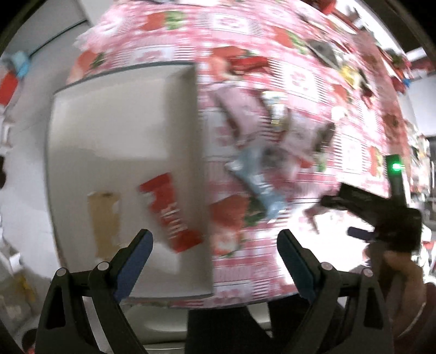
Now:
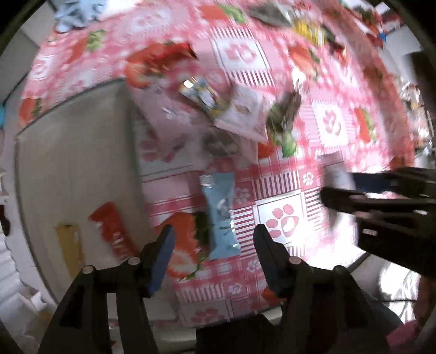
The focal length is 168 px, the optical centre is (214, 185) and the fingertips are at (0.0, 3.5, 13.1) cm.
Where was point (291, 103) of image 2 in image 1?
[329, 131]
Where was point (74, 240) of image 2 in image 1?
[113, 209]
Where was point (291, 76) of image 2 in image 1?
[331, 110]
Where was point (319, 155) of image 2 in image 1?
[339, 176]
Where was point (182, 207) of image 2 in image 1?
[240, 191]
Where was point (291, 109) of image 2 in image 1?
[328, 136]
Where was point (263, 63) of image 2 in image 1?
[314, 94]
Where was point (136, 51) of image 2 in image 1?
[218, 46]
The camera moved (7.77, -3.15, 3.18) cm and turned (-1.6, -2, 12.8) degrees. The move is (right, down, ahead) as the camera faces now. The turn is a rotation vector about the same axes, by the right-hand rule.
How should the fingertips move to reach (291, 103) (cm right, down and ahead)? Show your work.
Match in image 1: (329, 131)
Lens distortion: too large to triangulate
Depth by eye ≈ 20.0 cm
Right of the camera ≈ 10.9 cm
Down from the camera ≈ -11.6 cm
Offset = (right, down, depth) - fingertips = (10.9, -11.6, 20.0) - (0.0, 3.5, 13.1) = (10.9, -15.1, 6.9) cm
Would closing now pinch that exact spot? no
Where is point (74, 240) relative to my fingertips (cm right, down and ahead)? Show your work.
Match in image 1: (113, 209)
Lens distortion: too large to triangulate
Depth by eye ≈ 15.1 cm
Right of the camera ≈ -18.0 cm
Down from the camera ≈ 7.0 cm
Offset = (right, down, depth) - fingertips = (-18.0, 7.0, 15.1) - (0.0, 3.5, 13.1) = (-18.0, 3.5, 2.0) cm
Would closing now pinch that exact spot? no
